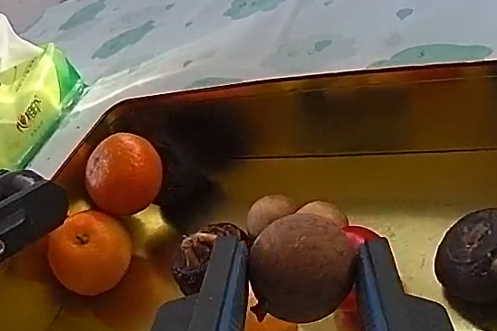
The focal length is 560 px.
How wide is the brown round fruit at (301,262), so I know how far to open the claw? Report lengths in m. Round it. ~0.02 m
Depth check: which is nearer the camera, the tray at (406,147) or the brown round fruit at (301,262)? the brown round fruit
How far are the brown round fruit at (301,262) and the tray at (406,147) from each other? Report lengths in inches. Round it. ~6 in
